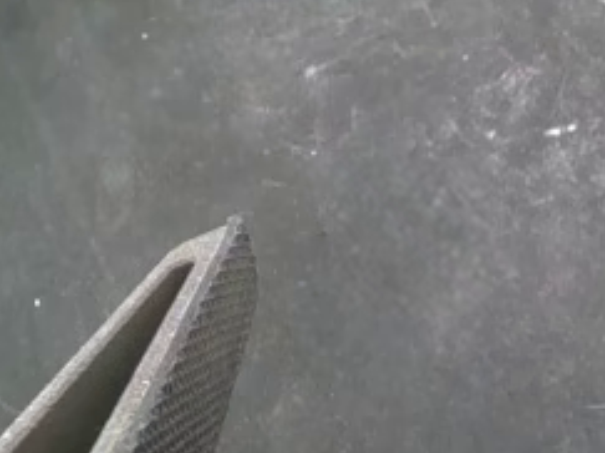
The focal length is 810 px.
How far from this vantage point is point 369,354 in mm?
276

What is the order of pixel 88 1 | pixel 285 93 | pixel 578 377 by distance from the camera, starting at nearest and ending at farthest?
pixel 578 377, pixel 285 93, pixel 88 1

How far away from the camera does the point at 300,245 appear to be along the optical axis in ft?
1.005

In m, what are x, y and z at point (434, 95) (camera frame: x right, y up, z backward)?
(0.051, 0.050, -0.310)

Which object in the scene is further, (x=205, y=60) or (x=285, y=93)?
(x=205, y=60)

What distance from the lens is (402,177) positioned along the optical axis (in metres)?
0.301

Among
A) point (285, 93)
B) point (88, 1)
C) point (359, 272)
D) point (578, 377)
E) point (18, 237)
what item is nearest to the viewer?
point (578, 377)

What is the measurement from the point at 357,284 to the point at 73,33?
7.71 inches

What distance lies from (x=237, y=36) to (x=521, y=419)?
20.6 centimetres

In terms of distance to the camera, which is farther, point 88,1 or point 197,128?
point 88,1

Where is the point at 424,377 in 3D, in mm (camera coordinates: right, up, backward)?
(40, -50, -264)

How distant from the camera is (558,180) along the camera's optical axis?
0.898 ft

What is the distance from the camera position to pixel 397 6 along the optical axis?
0.336m

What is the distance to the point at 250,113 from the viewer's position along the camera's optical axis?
13.49 inches

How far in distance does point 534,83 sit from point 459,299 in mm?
88

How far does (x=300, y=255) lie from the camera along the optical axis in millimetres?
304

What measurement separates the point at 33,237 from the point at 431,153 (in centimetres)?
16.8

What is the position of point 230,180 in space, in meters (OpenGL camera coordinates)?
(-0.026, 0.017, -0.332)

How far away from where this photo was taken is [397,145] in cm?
30.8

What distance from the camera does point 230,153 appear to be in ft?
1.110

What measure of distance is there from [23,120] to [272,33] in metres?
0.118

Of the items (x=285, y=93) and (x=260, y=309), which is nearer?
(x=260, y=309)

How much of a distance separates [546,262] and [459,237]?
0.108 ft
